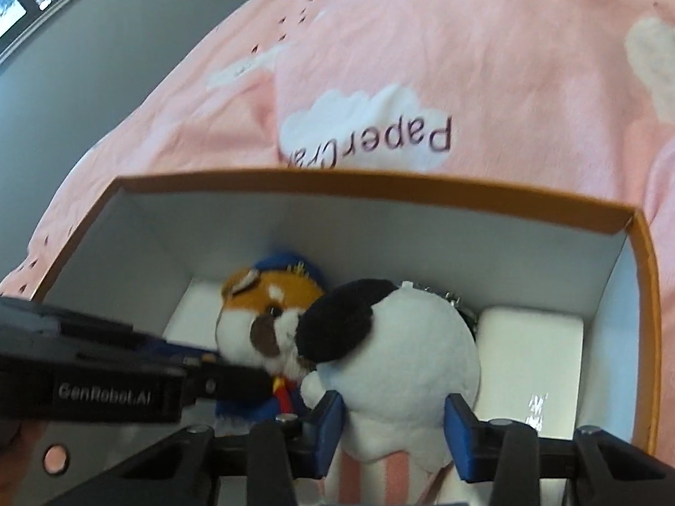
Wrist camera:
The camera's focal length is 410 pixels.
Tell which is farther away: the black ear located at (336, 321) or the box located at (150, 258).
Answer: box
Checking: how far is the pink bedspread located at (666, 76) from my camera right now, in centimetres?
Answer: 23.2
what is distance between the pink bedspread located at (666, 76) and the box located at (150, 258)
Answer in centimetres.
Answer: 42.1
